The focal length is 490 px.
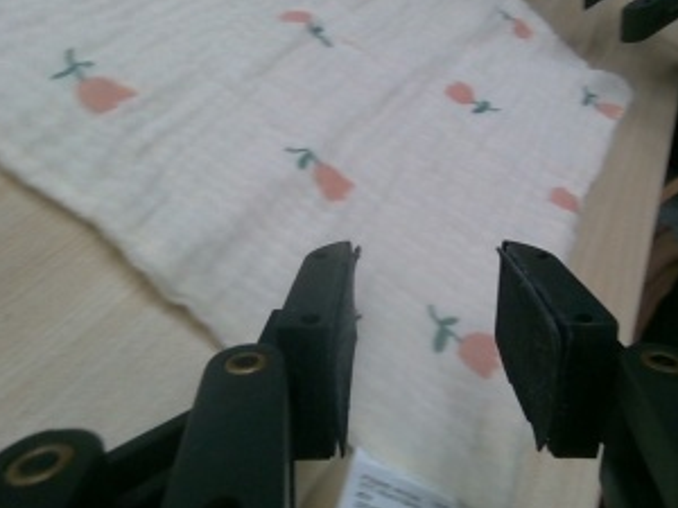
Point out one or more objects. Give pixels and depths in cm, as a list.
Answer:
- white care label [387, 497]: 12.4 cm
- cloth [274, 125]: 18.2 cm

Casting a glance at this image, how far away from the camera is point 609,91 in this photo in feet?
0.951

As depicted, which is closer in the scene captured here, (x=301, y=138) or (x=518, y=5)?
(x=301, y=138)

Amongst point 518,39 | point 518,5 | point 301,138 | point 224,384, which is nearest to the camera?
point 224,384

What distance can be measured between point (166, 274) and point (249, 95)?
0.082 meters

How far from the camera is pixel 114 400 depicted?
118mm

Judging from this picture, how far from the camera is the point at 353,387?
0.137 metres

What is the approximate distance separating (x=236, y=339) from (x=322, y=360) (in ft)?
0.216

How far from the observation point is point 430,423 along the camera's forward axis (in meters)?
0.138

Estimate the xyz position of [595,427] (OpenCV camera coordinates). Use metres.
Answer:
(0.040, 0.027, 0.073)

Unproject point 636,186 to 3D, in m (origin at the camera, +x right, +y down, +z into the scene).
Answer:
(0.155, -0.035, 0.243)

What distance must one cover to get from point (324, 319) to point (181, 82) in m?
0.138

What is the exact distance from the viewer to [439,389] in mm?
145

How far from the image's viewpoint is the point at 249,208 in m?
0.159

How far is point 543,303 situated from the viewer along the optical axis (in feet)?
0.255

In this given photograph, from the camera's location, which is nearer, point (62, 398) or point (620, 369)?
point (620, 369)

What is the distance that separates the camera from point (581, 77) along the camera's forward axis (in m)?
0.288

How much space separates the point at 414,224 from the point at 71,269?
4.25 inches
